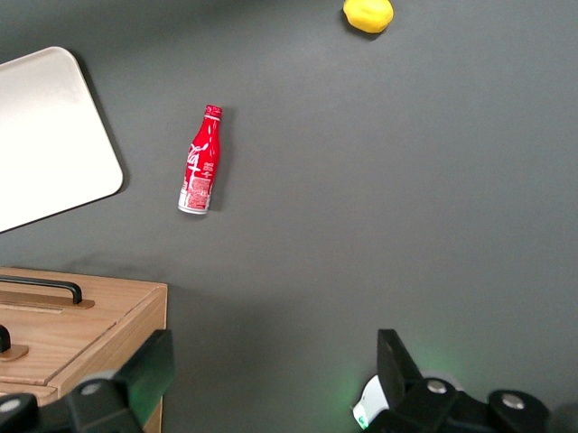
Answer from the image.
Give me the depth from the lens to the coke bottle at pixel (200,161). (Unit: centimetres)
58.9 centimetres

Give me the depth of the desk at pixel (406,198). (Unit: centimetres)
64.3 centimetres

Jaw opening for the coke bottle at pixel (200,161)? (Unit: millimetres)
53 millimetres

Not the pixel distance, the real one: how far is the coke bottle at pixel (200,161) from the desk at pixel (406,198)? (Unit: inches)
14.8 inches

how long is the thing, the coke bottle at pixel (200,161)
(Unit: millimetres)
188 millimetres

